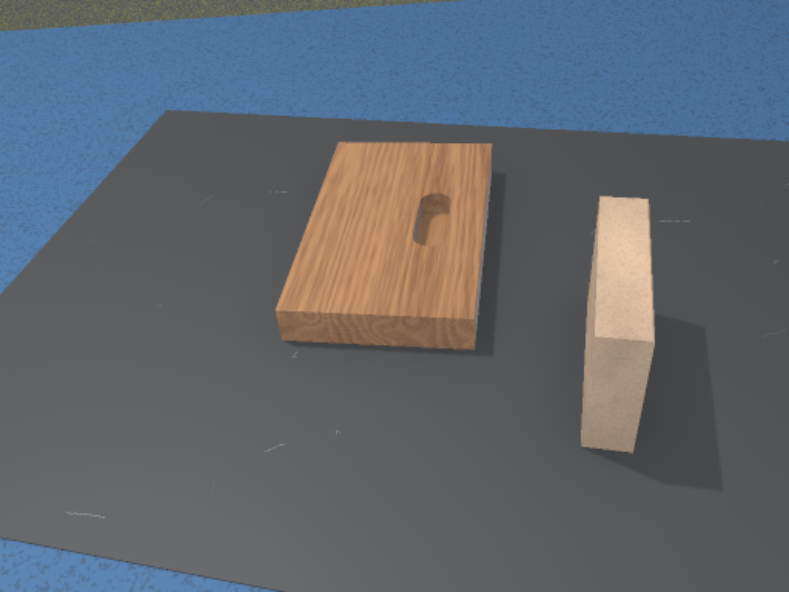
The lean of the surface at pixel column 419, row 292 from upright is 90 degrees.
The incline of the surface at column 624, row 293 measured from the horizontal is 0 degrees.
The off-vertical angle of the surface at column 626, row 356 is 0 degrees.
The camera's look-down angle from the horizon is 41 degrees.
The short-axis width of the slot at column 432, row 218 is 2 cm.
